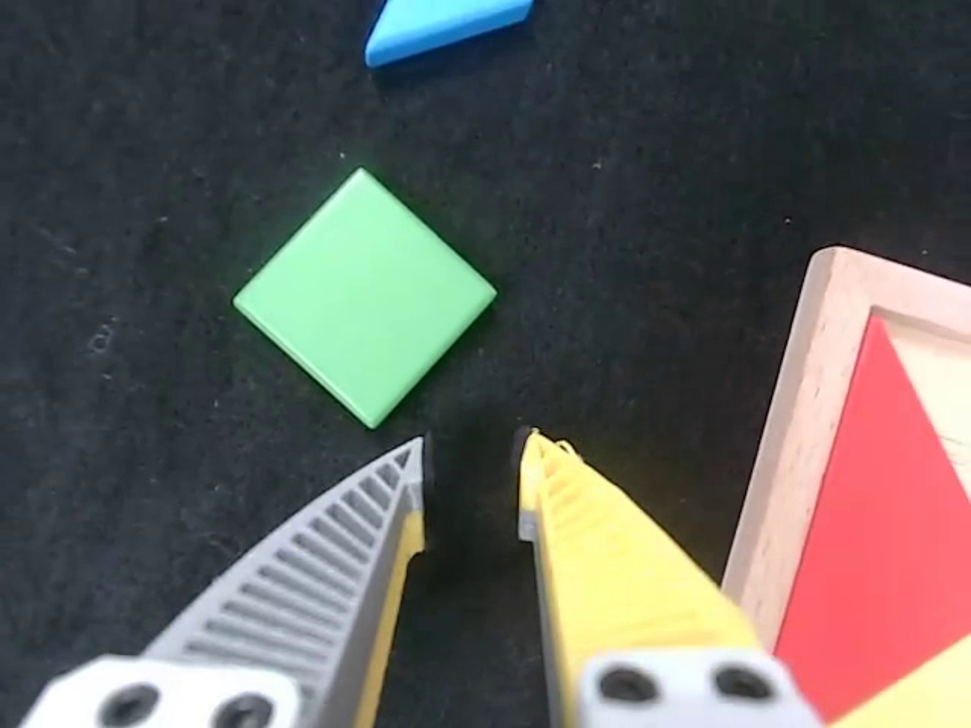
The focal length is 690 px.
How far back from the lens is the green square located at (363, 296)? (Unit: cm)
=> ~12.7 cm
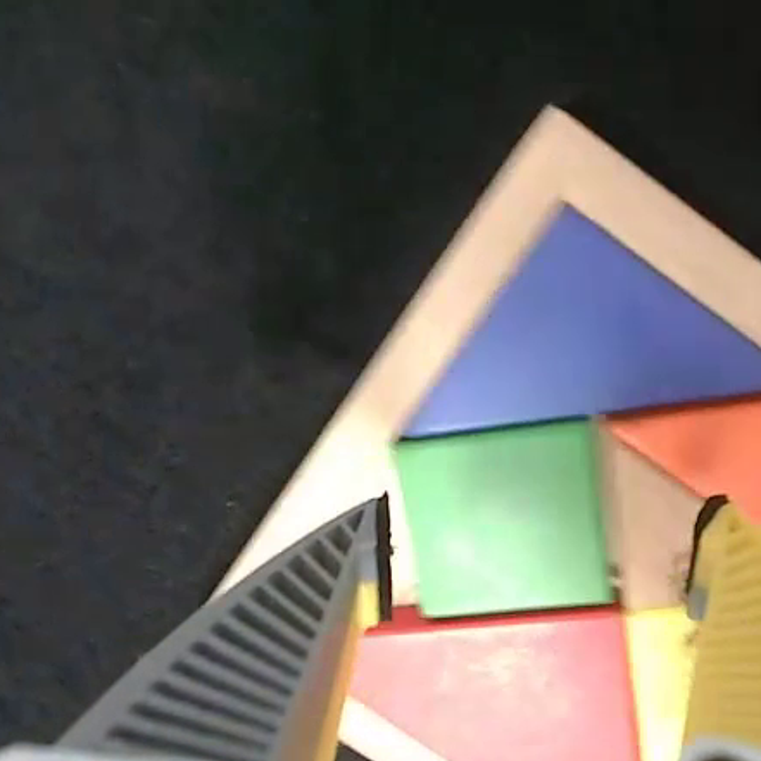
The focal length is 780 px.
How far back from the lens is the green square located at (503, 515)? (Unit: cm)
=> ~14.0 cm
